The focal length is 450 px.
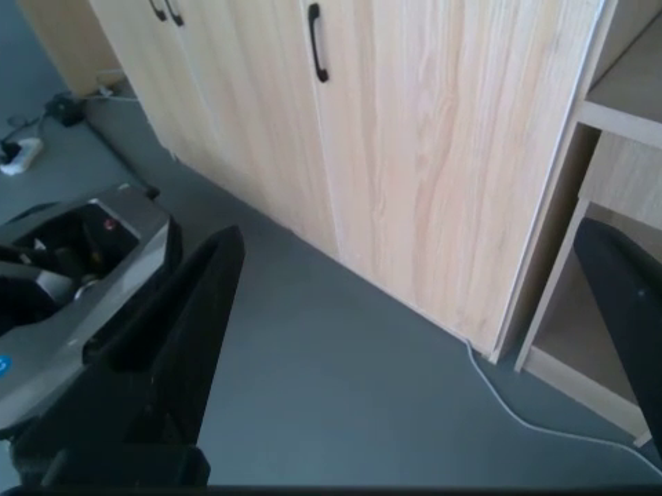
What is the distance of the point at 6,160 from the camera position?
149.5 cm

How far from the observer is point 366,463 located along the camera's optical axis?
2.914ft

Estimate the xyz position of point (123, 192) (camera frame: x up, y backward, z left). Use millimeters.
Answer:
(128, -1097, 475)

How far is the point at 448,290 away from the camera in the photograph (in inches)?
34.84

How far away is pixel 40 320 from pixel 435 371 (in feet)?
2.777

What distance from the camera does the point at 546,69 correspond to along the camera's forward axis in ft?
1.646

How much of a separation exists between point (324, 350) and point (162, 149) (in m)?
0.886

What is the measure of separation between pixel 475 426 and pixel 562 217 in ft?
1.563

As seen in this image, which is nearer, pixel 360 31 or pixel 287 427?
pixel 360 31

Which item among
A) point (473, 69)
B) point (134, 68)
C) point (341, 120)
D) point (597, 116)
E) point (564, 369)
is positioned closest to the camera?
point (597, 116)

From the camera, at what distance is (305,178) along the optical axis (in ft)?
3.192

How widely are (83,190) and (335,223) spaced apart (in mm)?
857

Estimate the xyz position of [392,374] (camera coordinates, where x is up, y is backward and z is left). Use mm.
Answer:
(-278, -992, -138)

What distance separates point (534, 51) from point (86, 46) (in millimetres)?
1598

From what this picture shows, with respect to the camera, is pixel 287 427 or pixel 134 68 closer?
pixel 287 427

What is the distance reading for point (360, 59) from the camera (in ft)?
2.197

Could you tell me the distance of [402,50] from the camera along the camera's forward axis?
61.4 cm

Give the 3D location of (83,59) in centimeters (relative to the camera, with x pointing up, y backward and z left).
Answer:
(63.9, -162.7, 83.4)

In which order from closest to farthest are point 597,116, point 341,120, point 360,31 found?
point 597,116, point 360,31, point 341,120

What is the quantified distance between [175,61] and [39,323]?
1.999 feet

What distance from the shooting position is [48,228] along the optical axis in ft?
3.540

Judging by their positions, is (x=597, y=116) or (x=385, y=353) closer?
(x=597, y=116)

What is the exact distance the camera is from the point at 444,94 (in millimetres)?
610
